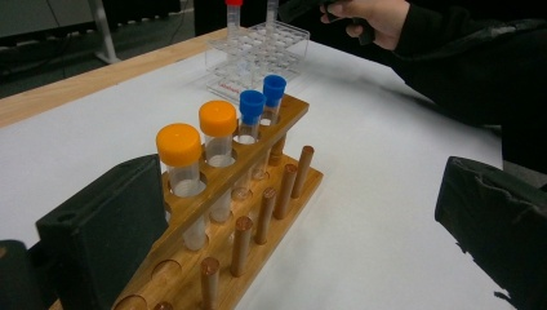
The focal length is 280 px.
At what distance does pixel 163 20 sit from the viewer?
2374mm

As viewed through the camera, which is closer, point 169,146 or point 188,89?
point 169,146

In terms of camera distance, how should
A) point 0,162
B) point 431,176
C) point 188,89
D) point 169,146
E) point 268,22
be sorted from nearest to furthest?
point 169,146 → point 0,162 → point 431,176 → point 188,89 → point 268,22

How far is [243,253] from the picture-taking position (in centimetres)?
18.0

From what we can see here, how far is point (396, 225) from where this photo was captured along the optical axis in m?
0.271

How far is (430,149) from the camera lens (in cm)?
37.3

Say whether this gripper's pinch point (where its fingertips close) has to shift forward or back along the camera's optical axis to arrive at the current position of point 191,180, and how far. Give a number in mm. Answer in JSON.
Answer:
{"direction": "forward", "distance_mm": 36}

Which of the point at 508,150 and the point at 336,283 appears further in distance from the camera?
the point at 508,150

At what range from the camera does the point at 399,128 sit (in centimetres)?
40.2

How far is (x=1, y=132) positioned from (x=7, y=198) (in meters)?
0.103

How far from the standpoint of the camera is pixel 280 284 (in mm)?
214

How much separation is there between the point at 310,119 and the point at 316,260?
210 mm

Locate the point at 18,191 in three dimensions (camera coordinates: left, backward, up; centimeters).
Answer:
(22.5, -24.5, -3.2)

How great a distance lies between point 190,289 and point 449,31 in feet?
1.398

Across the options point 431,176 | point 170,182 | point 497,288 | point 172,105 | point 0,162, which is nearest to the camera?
point 170,182

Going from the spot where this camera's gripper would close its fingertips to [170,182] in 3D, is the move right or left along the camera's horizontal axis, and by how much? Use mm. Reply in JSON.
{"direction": "left", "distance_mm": 65}

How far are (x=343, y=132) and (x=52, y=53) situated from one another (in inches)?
80.04

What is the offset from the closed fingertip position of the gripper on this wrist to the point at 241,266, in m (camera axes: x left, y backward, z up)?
(0.031, -0.077, -0.068)

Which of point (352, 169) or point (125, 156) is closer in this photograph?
point (125, 156)

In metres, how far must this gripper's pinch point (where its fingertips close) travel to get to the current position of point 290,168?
0.093

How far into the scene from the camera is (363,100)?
45.3 centimetres

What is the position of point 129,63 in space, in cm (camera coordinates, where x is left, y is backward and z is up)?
(25.2, -48.8, 16.0)

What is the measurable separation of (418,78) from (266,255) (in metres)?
0.355

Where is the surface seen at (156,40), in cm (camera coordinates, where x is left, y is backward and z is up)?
(85.9, -205.1, 84.4)

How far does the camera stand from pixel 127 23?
217.8 centimetres

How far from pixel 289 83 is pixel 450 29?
235 millimetres

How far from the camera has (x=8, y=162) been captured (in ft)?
0.882
